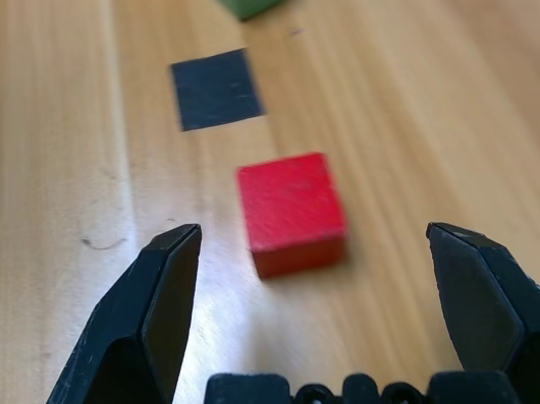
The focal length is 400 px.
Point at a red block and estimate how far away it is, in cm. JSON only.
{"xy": [290, 212], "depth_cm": 16.0}
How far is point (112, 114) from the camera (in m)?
0.23
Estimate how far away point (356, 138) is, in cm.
22.1
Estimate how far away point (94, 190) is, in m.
0.21
